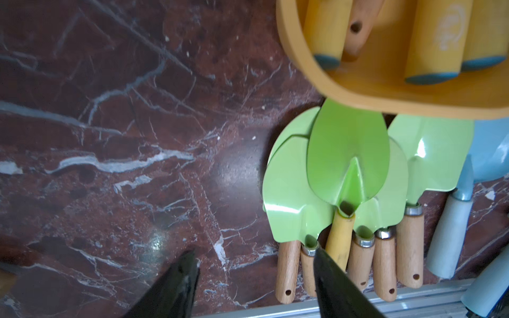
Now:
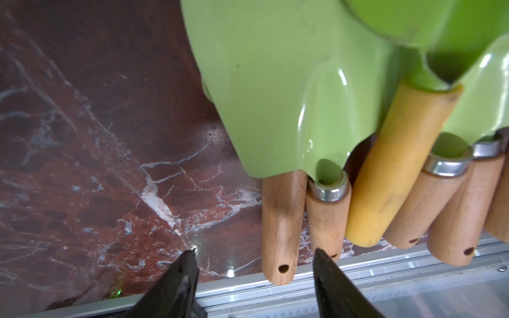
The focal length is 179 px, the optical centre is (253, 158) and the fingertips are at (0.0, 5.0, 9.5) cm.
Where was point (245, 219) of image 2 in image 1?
[265, 263]
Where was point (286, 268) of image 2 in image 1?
[290, 292]
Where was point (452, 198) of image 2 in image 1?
[373, 258]
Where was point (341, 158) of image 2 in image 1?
[316, 235]
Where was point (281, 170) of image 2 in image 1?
[289, 239]
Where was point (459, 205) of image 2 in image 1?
[380, 262]
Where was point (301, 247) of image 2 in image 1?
[297, 286]
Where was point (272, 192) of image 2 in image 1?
[284, 249]
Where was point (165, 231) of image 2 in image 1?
[217, 267]
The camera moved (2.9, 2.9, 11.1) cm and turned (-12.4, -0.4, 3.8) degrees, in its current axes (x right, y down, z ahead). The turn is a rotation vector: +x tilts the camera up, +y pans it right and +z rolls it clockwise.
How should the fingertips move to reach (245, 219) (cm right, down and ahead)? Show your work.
In image 1: (265, 263)
Lens distortion: small
With the camera's turn undone = (265, 263) rotated by (12.4, 0.4, -3.8) degrees = (270, 215)
Disparity in x = 270 - 245 = 25 px
Pixels from centre = 270 - 253 = 17 px
Depth = (focal length × move right - pixels from centre × move ahead) / disparity = (179 × 2.9 - 17 × 11.1) / 25 = (519.1 - 188.7) / 25 = 330.4 / 25 = 13.2 cm
Right of the camera ≈ -0.6 cm
Down from the camera ≈ 4.2 cm
Offset = (right, down, depth) - fingertips = (-0.6, 4.2, 13.2) - (0.0, 5.0, 9.5) = (-0.6, -0.8, 3.7) cm
Would the fingertips close on that exact spot? no
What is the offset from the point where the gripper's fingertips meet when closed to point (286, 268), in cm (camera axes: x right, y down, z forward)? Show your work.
In image 1: (290, 292)
Lens distortion: small, but non-square pixels can throw off triangulation
Depth ≈ 10.3 cm
Right of the camera ≈ 1.9 cm
Down from the camera ≈ 6.0 cm
Offset = (right, down, depth) - fingertips = (1.9, 6.0, 10.3) - (0.0, 5.0, 9.5) = (1.9, 1.0, 0.8) cm
Would the fingertips close on that exact spot? maybe
